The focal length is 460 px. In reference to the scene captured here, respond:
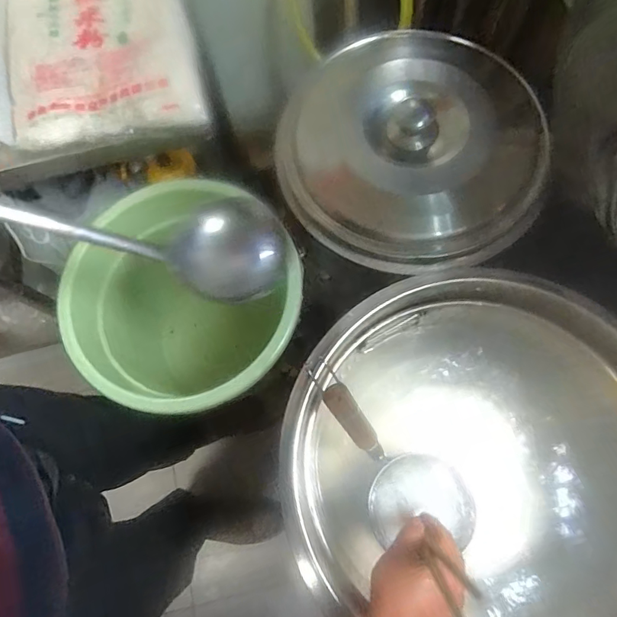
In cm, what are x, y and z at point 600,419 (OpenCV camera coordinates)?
(37.8, 14.4, 60.0)

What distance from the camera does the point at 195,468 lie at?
1.203 m

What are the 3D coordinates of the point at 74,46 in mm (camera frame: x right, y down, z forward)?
(-314, -352, 622)

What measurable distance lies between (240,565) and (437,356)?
864mm

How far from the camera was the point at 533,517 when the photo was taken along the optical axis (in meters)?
0.613

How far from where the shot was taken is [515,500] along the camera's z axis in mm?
631

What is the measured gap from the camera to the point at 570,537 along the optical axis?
22.95 inches

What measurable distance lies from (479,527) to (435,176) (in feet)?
1.583

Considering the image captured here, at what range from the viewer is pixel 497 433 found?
661mm

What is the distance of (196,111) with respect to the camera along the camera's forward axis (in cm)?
58.5

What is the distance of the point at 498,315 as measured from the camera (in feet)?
2.167

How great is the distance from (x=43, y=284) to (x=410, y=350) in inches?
33.26

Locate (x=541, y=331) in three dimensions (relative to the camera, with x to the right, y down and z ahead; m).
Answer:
(0.316, 0.031, 0.628)

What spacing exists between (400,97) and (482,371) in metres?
0.403

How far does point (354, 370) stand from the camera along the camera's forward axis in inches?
29.46

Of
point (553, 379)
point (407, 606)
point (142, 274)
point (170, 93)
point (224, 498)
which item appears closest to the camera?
point (407, 606)

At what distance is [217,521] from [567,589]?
2.589ft

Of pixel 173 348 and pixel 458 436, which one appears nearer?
pixel 458 436

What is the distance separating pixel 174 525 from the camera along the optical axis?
1.085 metres

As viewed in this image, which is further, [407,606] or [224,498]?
[224,498]

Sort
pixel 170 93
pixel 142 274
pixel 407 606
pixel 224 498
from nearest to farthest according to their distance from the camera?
pixel 407 606 → pixel 170 93 → pixel 142 274 → pixel 224 498

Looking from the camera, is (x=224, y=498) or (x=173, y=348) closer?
(x=173, y=348)

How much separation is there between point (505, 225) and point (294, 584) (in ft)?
3.421
